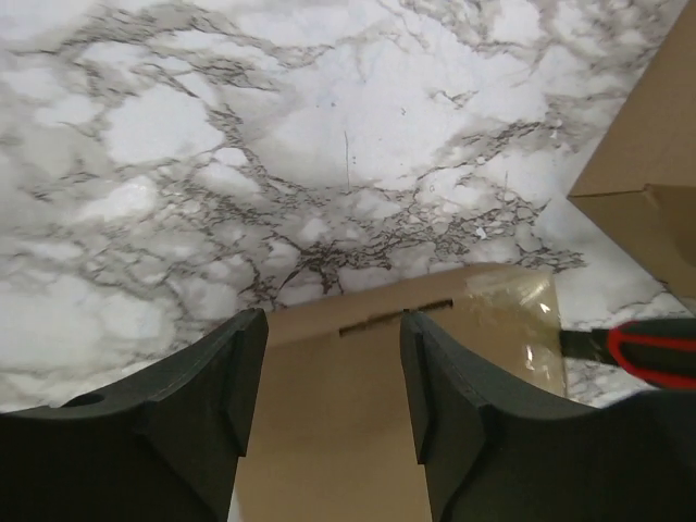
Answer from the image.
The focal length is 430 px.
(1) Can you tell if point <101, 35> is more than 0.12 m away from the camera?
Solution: Yes
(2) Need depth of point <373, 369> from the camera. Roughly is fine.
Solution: 0.20 m
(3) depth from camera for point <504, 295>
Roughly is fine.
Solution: 0.22 m
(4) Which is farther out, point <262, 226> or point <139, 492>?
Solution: Point <262, 226>
